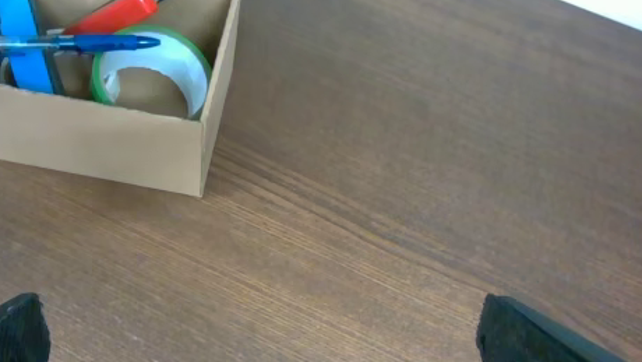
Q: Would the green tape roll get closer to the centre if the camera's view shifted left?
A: yes
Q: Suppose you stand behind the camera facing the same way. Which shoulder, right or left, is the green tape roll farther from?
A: right
